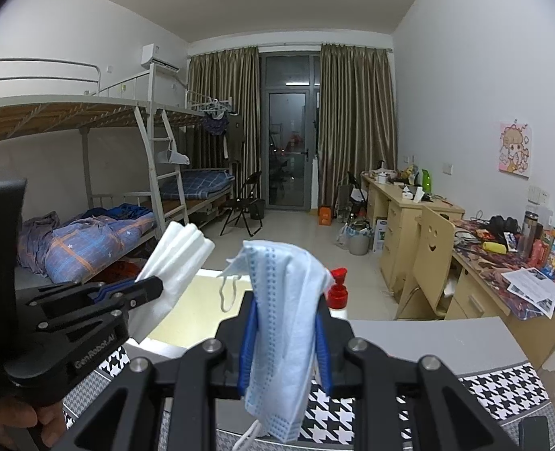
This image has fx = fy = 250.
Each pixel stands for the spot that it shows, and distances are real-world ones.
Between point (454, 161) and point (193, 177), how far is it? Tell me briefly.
Best guess: 10.6 ft.
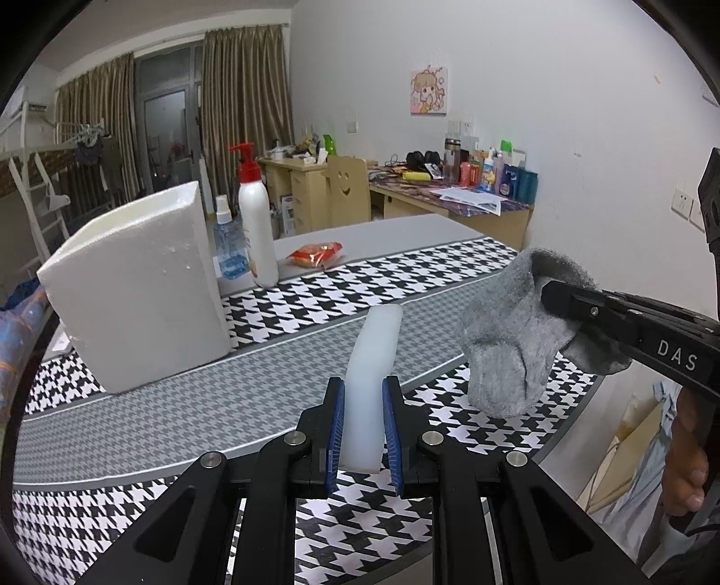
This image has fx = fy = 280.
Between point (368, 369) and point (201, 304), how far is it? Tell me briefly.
Best guess: 0.6 ft.
